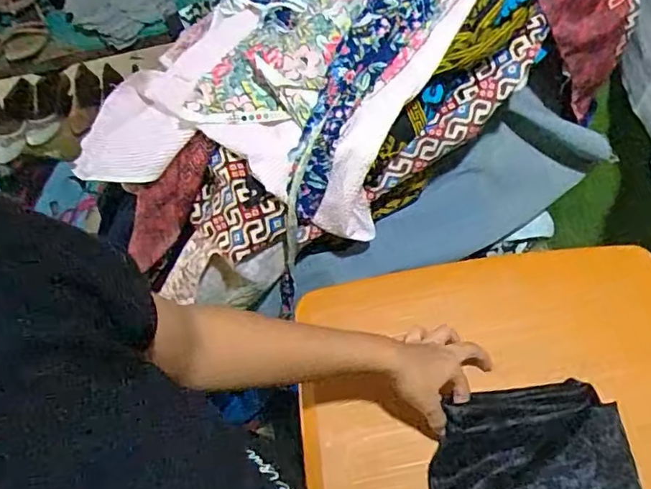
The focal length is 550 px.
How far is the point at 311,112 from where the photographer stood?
0.657 meters

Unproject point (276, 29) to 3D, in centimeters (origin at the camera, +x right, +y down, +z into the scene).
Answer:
(-6.4, -28.2, 70.8)

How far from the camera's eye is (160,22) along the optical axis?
1.120m

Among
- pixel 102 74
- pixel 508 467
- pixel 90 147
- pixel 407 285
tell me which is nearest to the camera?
pixel 508 467

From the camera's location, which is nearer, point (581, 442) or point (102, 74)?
point (581, 442)

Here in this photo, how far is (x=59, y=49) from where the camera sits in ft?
3.713

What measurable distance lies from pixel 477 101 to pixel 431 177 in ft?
0.501

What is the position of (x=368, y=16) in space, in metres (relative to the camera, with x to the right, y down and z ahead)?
(0.053, -0.279, 0.658)

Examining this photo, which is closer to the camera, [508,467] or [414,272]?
[508,467]

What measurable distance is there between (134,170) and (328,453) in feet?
1.501

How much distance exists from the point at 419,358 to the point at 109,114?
24.20 inches

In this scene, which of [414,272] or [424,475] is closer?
[424,475]

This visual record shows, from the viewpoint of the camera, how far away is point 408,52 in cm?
63.9

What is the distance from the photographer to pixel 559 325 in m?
0.655

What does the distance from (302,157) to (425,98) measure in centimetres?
16.9

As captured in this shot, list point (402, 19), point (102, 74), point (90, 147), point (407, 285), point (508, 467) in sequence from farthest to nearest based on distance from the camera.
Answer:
point (102, 74) > point (90, 147) > point (407, 285) > point (402, 19) > point (508, 467)

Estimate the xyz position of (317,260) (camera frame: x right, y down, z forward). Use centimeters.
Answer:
(-1.1, 2.3, 78.9)

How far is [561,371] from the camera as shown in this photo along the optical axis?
0.636 meters

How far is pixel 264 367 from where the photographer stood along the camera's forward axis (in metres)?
0.482

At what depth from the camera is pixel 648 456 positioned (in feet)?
1.968

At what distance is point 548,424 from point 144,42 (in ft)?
3.418

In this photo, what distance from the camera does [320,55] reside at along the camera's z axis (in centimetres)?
66.7

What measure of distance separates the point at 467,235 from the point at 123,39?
2.685 feet
